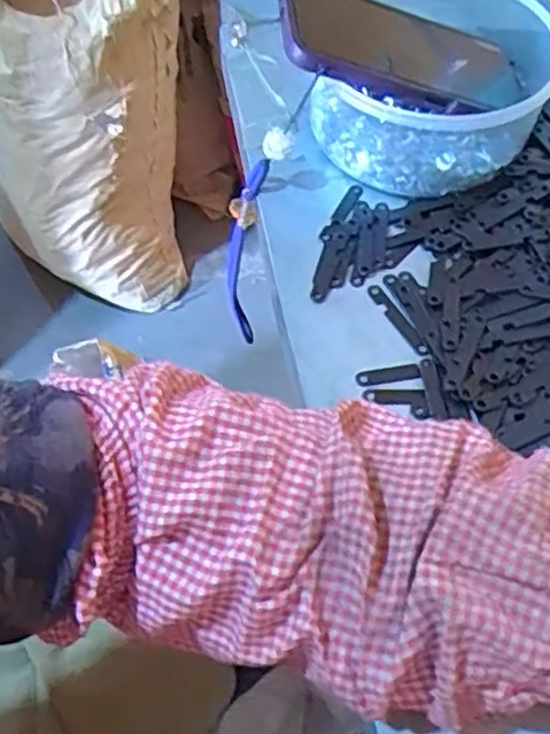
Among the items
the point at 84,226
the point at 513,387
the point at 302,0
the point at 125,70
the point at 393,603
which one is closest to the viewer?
the point at 393,603

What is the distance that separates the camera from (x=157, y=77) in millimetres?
1183

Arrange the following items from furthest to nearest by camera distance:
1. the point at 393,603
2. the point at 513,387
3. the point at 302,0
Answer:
the point at 302,0 → the point at 513,387 → the point at 393,603

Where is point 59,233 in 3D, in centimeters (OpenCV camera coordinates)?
(-36.1, -22.3, 127.1)

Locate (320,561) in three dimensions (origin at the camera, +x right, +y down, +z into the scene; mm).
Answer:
(17, 74, 303)

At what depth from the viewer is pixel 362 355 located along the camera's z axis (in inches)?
16.53

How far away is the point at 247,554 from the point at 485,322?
20.4cm

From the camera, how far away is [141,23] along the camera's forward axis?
1.097 meters

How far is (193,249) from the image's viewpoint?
157.0 centimetres

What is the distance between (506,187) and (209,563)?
302mm

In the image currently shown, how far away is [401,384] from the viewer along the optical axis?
416mm

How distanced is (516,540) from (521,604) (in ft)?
0.073

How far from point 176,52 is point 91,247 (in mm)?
363

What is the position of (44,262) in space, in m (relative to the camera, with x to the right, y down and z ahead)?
(-0.415, -0.188, 1.366)

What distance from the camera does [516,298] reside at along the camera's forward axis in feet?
1.425

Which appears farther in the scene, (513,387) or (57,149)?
(57,149)

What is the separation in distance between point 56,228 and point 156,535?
1.044 metres

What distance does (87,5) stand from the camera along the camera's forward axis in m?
1.072

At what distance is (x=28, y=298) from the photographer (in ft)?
4.857

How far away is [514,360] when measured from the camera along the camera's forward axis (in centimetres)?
41.3

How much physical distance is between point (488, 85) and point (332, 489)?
1.152 ft

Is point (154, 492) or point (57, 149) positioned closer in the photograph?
point (154, 492)
